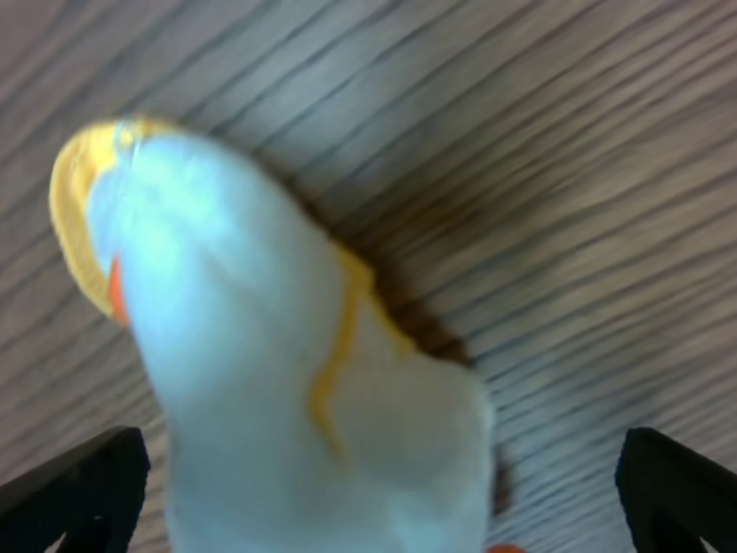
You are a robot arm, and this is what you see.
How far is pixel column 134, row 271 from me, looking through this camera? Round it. Approx. 0.10m.
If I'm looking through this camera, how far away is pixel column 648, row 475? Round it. Approx. 0.08m.
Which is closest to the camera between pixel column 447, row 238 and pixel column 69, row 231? Pixel column 69, row 231.
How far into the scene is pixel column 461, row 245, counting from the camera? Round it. Approx. 0.15m.
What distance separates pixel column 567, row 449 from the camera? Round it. Approx. 0.16m.
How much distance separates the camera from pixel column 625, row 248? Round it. Approx. 0.15m.
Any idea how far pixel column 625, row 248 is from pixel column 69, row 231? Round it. Approx. 0.15m.
